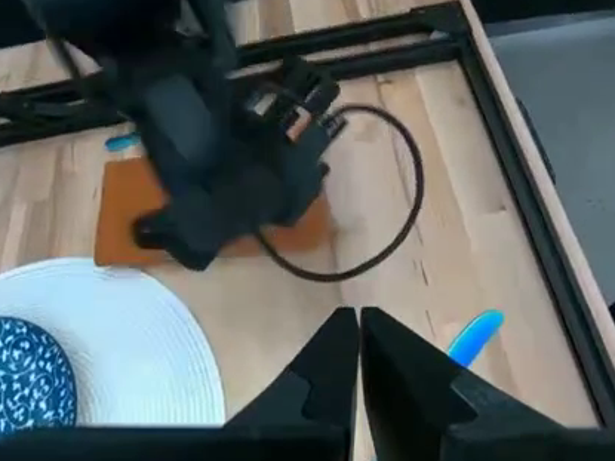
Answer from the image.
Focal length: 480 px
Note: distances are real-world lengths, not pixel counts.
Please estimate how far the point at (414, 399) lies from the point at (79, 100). 65.8 centimeters or so.
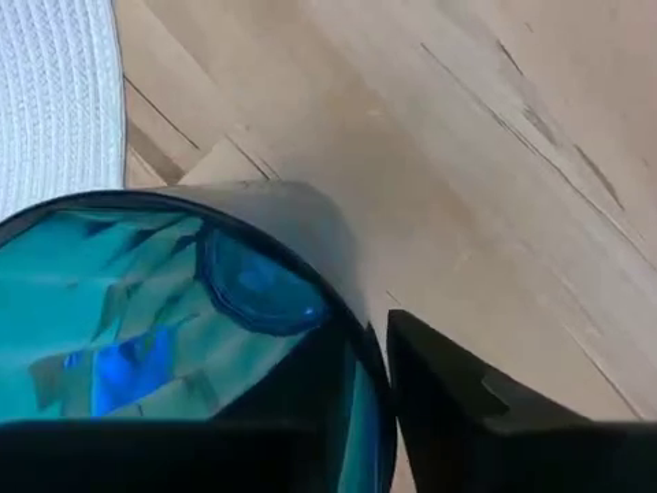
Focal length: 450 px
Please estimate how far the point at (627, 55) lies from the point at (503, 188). 6.0 centimeters or so.
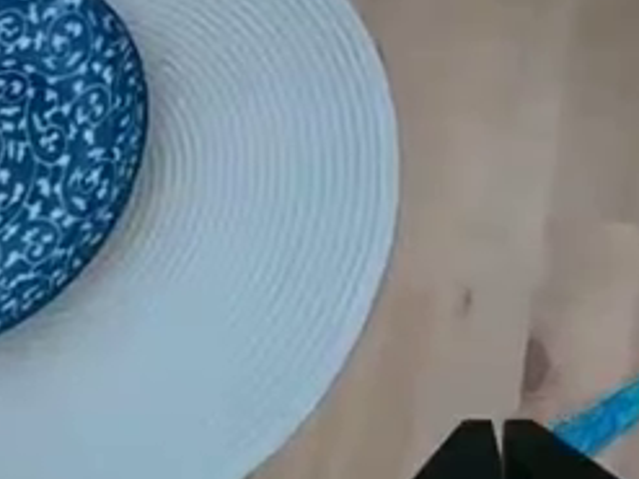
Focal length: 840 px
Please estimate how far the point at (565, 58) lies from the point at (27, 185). 27.5 centimeters or so.
